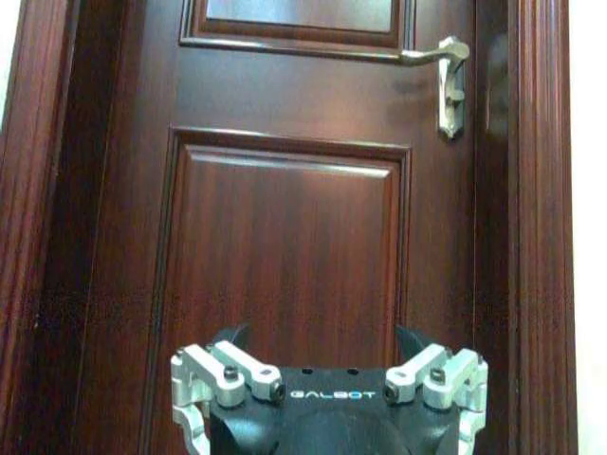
[request] Between pixel (309, 311) and pixel (81, 240), how far is it in inches? Number only.
[reply] 15.7
[request] Camera-to-pixel (309, 311) range in inches? Number only.
[reply] 21.6
[request] what is distance between pixel (384, 154) and pixel (276, 245)
[inches] Number only.
[reply] 9.3
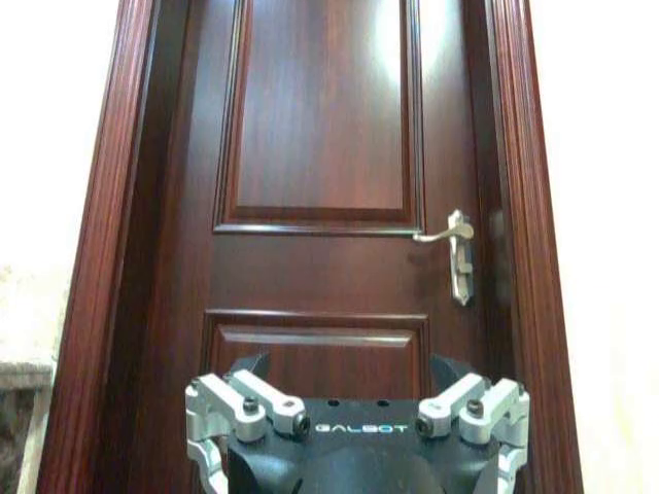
[request] Between pixel (85, 253) and pixel (115, 422), how far is it in inches? Number only.
[reply] 9.0
[request] Camera-to-pixel (180, 421) range in inches? Number only.
[reply] 25.0
[request] what is distance between pixel (102, 392) and pixel (180, 421)
[inches] Number only.
[reply] 5.6
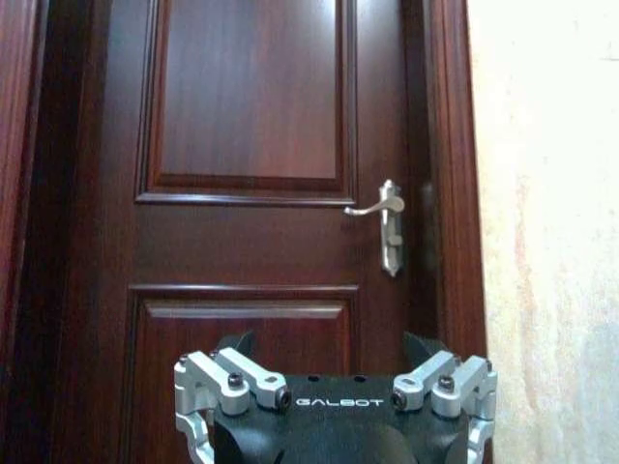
[request] Between pixel (34, 230) and pixel (110, 296), how far is it in inches? Number only.
[reply] 5.6
[request] Camera-to-pixel (444, 20) range in inches? Number only.
[reply] 23.6
[request] what is distance between pixel (249, 114) and pixel (444, 20)
[inches] Number only.
[reply] 16.2
